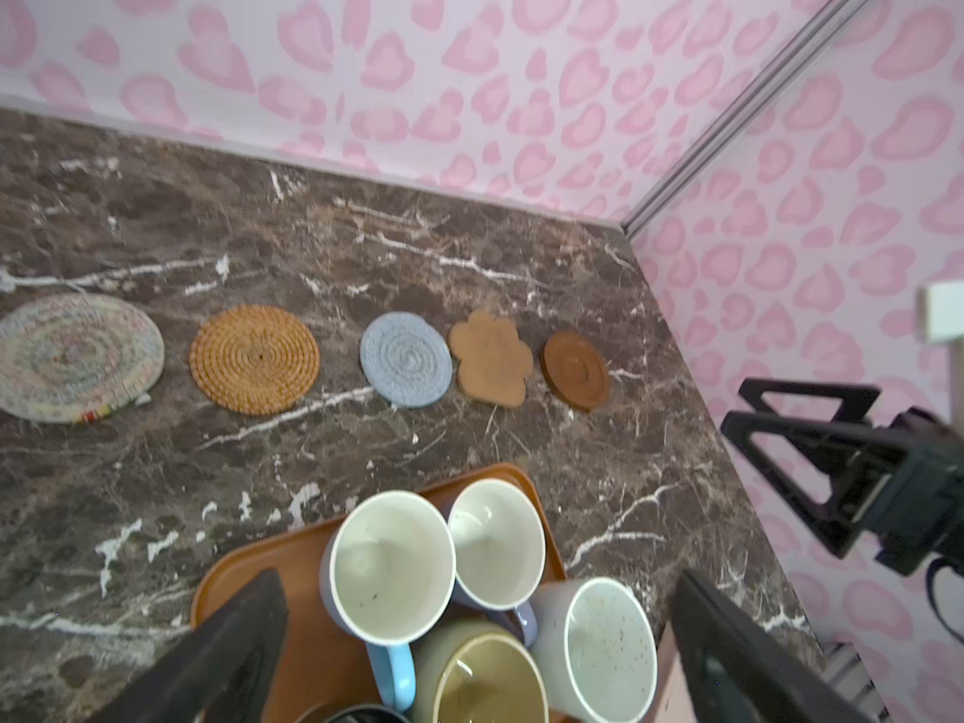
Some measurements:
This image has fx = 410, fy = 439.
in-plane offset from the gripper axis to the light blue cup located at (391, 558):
left by 64 mm and down by 188 mm
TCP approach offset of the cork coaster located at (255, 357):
280 mm
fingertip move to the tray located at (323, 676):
left by 110 mm, down by 241 mm and forward by 110 mm
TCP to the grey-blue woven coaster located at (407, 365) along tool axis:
334 mm
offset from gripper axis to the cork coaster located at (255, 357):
left by 200 mm and down by 78 mm
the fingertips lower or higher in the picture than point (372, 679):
higher
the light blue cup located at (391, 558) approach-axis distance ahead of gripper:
162 mm
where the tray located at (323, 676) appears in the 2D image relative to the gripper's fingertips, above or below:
below
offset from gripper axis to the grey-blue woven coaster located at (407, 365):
left by 69 mm and down by 115 mm
